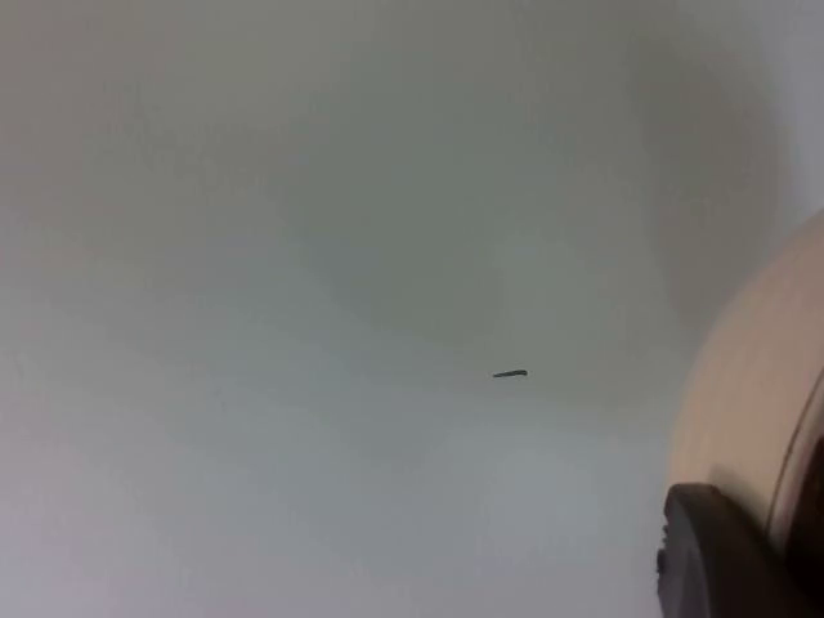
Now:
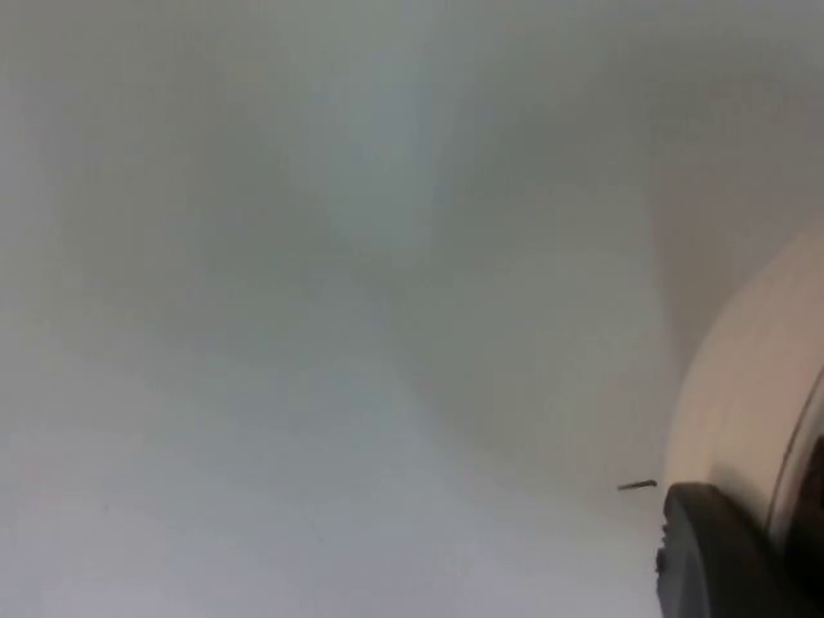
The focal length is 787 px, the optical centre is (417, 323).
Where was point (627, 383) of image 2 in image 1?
[511, 286]
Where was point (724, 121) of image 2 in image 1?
[603, 54]
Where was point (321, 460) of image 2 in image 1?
[233, 344]
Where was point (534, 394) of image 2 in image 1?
[429, 292]
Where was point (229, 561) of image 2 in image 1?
[144, 435]
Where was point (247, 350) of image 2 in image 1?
[166, 239]
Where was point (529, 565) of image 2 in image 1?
[419, 446]
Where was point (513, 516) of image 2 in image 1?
[406, 402]
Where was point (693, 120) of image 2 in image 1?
[577, 51]
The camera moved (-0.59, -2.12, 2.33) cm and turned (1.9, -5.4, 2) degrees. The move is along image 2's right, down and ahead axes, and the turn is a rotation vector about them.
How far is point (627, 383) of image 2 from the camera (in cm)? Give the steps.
Match in image 1: (511, 286)
Lens distortion: small
Corrected for the turn = (511, 286) rotated by (-1.9, 5.4, -2) degrees = (586, 307)
Shift in y = 307 − 383 = -76 px
Pixels from centre = 307 − 323 = -16 px
Depth = (focal length × move down − pixels from centre × move ahead) / shift = (787 × (-2.12) − (-16) × 2.33) / (-76) = (-1668.44 − (-37.28)) / (-76) = -1631.16 / (-76) = 21.5 cm
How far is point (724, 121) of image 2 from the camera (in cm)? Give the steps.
Match in image 1: (603, 54)
Lens distortion: small
Corrected for the turn = (603, 54) rotated by (-1.9, 5.4, -2) degrees = (671, 68)
Shift in x = 671 − 724 = -53 px
Pixels from centre = 671 − 417 = 254 px
Depth = (focal length × move right − pixels from centre × move ahead) / shift = (787 × (-0.59) − 254 × 2.33) / (-53) = (-464.33 − 591.82) / (-53) = -1056.15 / (-53) = 19.9 cm
